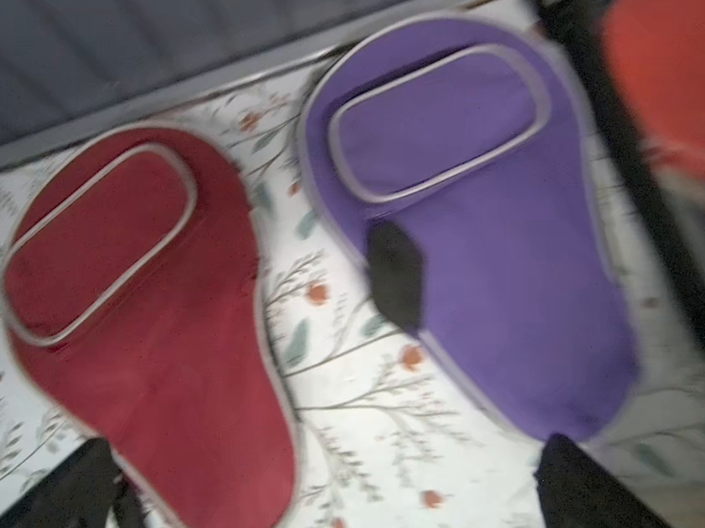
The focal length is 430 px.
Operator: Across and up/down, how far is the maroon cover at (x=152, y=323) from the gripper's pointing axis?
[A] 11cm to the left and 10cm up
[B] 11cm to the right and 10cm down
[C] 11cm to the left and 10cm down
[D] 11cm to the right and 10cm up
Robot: C
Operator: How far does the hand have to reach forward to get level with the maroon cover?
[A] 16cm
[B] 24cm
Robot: A
